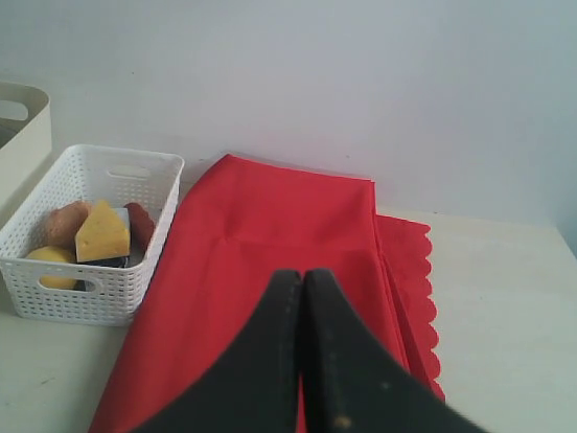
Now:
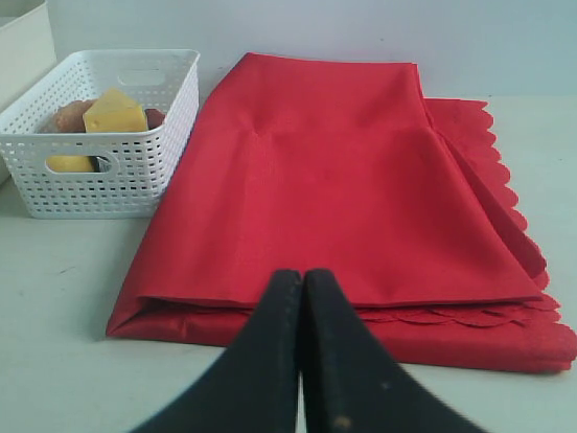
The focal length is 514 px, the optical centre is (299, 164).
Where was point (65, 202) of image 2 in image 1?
[50, 309]
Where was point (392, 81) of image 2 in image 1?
[351, 198]
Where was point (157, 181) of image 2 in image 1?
[133, 301]
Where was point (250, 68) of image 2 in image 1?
[227, 170]
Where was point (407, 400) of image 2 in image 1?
on the gripper
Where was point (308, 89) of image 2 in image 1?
[277, 198]
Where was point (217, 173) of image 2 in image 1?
[187, 291]
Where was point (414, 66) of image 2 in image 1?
[372, 184]
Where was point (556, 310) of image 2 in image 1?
out of view
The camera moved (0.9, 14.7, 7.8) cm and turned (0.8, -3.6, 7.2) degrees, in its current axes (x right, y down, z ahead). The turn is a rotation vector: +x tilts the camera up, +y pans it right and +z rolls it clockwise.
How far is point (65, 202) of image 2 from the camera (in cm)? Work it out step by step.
Same point in image 1: (50, 309)
Lens distortion: small
With the camera's turn undone = (50, 309) rotated by (-0.8, 3.6, -7.2) degrees = (108, 340)
Shift in y = 340 - 202 = 138 px
Pixels from centre = 340 - 164 = 176 px
Depth = (focal length * move down - pixels from centre * move ahead) / shift = (514 * 14.7 - 176 * 7.8) / 138 = (7555.8 - 1372.8) / 138 = 6183 / 138 = 44.8 cm
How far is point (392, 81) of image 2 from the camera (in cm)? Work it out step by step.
Same point in image 1: (351, 198)
Lens distortion: small
With the camera's turn undone = (351, 198) rotated by (-0.8, 3.6, -7.2) degrees = (388, 197)
Shift in y = 197 - 81 = 116 px
Pixels from centre = 197 - 164 = 33 px
Depth = (focal length * move down - pixels from centre * move ahead) / shift = (514 * 14.7 - 33 * 7.8) / 116 = (7555.8 - 257.4) / 116 = 7298.4 / 116 = 62.9 cm
